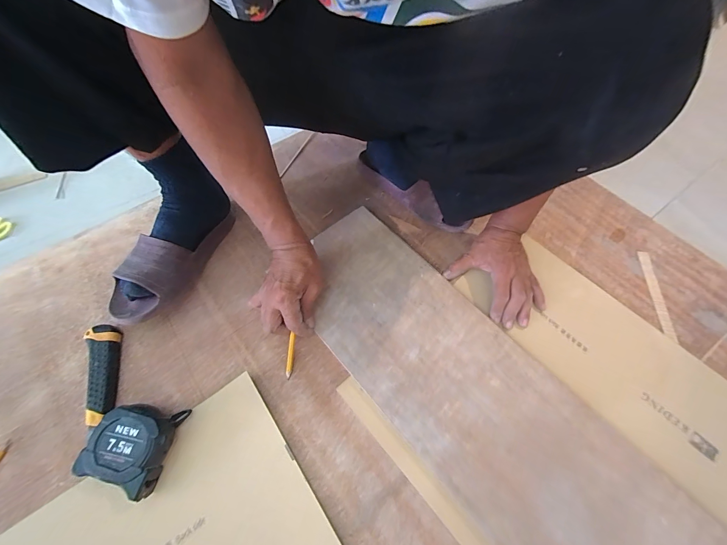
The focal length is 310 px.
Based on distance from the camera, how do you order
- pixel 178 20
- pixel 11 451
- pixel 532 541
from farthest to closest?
pixel 11 451 > pixel 532 541 > pixel 178 20

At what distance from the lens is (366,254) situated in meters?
0.50

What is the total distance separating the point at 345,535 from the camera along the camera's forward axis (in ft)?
1.12

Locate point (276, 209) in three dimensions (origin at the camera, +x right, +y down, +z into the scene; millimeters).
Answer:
(-105, -76, 377)

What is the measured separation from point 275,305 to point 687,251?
0.68m

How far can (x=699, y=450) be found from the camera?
38.3cm

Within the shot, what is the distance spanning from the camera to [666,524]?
33.8 cm

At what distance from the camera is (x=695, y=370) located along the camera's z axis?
1.408 ft

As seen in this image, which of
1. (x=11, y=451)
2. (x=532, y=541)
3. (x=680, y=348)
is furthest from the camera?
(x=680, y=348)

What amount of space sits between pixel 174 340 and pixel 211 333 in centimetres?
5.1

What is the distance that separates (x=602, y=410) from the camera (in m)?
0.40

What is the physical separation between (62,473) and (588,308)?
72.5 centimetres

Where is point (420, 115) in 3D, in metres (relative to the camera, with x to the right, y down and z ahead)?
(0.056, -0.156, 0.308)

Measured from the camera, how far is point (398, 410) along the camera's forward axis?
390mm

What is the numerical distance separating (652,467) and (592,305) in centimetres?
21.1

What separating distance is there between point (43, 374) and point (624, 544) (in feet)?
2.40

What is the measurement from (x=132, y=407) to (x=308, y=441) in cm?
20.7

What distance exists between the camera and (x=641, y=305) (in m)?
0.48

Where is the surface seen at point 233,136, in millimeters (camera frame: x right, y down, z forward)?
(-134, -140, 319)

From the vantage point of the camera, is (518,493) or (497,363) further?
(497,363)

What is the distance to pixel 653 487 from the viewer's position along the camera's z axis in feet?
1.16

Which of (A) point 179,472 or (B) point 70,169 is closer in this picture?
(B) point 70,169

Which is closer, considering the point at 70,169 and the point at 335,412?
the point at 70,169
